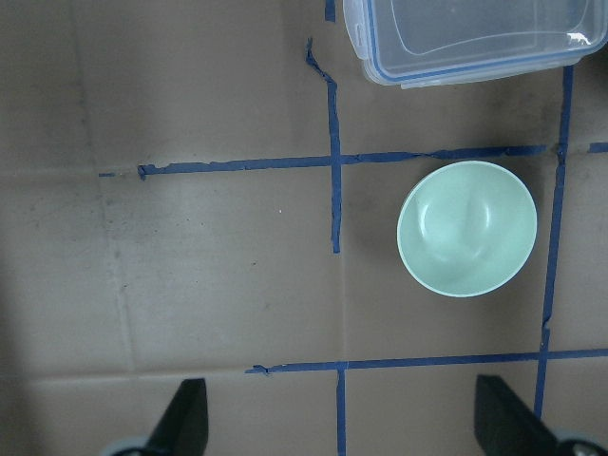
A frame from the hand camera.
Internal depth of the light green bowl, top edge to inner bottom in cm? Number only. 5
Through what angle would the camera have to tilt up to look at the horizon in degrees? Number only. 77
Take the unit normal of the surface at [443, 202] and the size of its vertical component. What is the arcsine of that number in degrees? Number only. 85
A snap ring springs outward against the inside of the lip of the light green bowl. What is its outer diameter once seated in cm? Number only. 12
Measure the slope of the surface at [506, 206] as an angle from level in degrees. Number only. 64
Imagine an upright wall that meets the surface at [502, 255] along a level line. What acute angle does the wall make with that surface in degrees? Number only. 23
